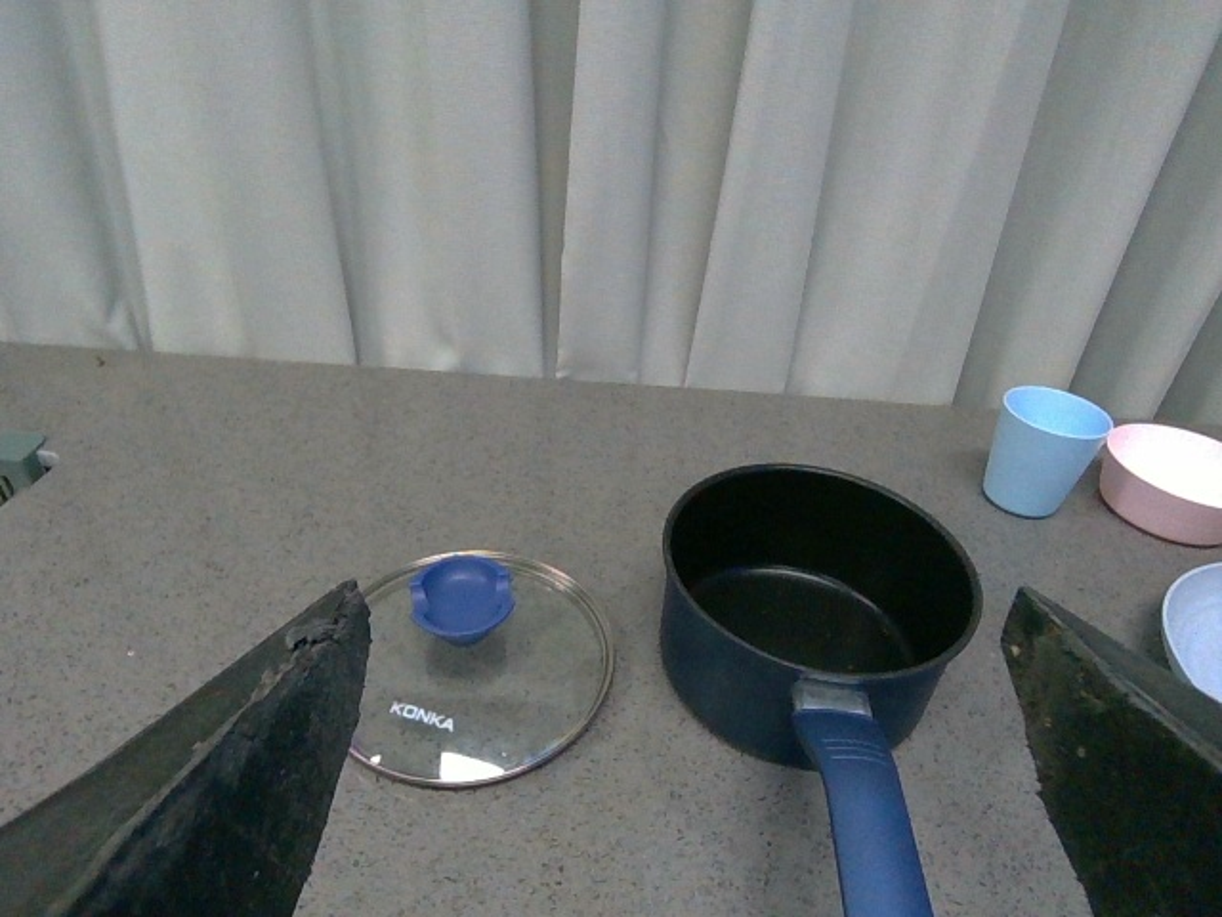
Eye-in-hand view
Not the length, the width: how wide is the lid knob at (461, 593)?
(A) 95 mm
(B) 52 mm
(B)
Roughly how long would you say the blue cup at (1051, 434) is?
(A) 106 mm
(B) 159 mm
(A)
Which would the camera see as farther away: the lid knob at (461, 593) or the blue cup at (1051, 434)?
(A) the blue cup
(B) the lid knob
(A)
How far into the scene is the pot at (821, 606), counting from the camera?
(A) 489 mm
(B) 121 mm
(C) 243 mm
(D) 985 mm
(A)
